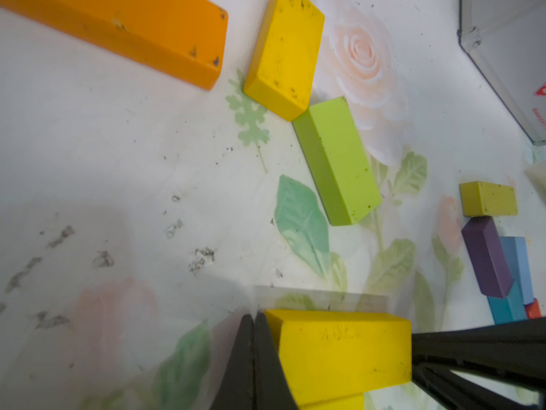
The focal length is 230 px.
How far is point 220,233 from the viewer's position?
3.81 inches

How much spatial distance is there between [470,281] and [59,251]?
0.286 m

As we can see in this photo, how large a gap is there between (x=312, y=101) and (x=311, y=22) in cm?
3.7

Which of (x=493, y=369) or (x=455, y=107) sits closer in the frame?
(x=493, y=369)

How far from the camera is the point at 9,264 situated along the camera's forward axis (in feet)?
0.201

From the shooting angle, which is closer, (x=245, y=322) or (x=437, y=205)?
(x=245, y=322)

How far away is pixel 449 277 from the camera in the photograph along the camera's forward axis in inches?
7.81

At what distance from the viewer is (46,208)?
67 mm

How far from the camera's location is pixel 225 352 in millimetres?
93

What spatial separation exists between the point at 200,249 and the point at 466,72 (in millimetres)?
341

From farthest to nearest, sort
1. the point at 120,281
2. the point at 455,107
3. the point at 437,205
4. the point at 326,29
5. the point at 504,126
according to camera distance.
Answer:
1. the point at 504,126
2. the point at 455,107
3. the point at 437,205
4. the point at 326,29
5. the point at 120,281

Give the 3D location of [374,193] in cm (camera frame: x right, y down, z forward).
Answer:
(5.6, -0.6, 13.2)

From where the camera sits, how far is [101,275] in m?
0.073

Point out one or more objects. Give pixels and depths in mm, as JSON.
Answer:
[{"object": "long yellow block", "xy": [343, 351], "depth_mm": 109}]

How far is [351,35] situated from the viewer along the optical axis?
0.163 m

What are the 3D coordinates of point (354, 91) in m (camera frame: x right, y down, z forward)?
(0.054, -0.072, 0.158)

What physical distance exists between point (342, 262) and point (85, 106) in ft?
0.445

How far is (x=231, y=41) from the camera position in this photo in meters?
0.109
